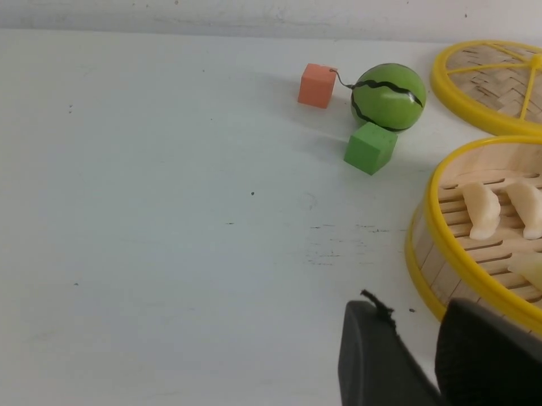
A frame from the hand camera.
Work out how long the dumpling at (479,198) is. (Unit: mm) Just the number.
50

